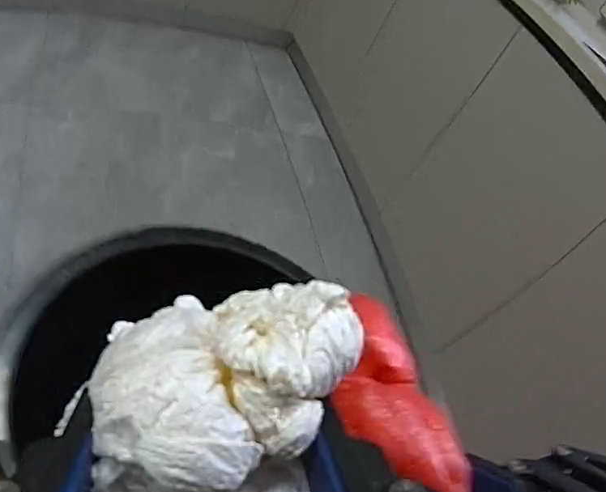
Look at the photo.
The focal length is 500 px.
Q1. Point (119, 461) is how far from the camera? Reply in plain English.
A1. 8.6 cm.

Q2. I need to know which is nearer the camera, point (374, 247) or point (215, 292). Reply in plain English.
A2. I'd say point (215, 292).

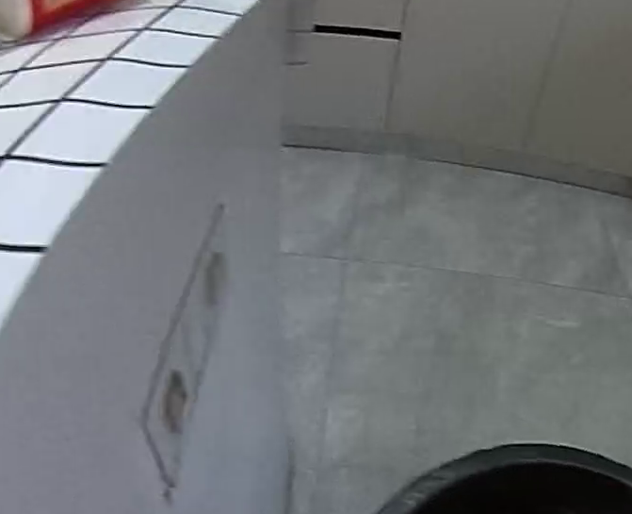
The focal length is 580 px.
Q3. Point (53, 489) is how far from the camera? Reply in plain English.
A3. 14.1 cm.

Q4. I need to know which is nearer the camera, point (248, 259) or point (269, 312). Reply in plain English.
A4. I'd say point (248, 259).

